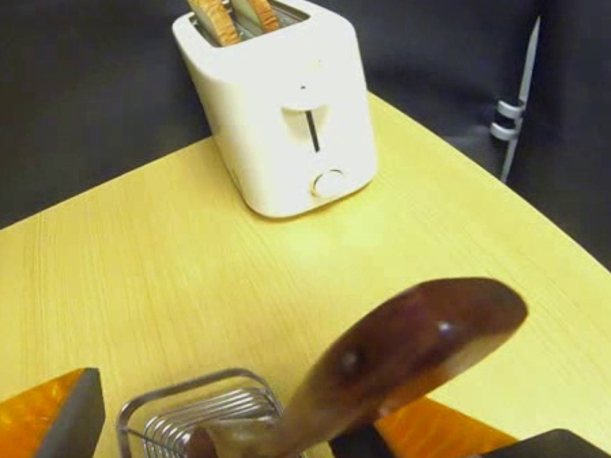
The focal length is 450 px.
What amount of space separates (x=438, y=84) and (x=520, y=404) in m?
0.439

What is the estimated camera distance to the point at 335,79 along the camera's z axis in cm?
28.6

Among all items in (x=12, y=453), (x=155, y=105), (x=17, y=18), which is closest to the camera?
(x=12, y=453)

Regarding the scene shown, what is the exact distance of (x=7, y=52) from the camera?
282 mm

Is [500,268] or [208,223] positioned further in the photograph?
[208,223]

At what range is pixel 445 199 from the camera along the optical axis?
35.8 centimetres

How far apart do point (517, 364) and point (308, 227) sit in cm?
20.8

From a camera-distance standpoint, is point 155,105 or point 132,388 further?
point 155,105

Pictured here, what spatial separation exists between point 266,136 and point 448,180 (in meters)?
0.172

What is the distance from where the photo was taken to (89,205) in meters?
0.433

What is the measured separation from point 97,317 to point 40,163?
0.667 ft

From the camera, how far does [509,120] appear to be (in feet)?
1.868

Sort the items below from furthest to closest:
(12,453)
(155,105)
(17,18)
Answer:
(155,105) > (17,18) > (12,453)

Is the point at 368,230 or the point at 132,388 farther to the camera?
the point at 368,230

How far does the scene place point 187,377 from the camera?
0.924 feet

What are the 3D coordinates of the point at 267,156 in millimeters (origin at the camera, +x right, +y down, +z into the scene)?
(-27, -60, 318)

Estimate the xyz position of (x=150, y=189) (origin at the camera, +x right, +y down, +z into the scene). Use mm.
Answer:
(-161, -46, 435)

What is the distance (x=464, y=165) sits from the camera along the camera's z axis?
1.244ft

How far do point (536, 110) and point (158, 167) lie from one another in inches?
19.40

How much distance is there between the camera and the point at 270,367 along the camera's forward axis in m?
0.282

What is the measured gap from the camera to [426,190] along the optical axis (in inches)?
14.44

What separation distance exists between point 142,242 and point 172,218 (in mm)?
40

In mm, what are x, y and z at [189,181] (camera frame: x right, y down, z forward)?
(-117, -55, 435)
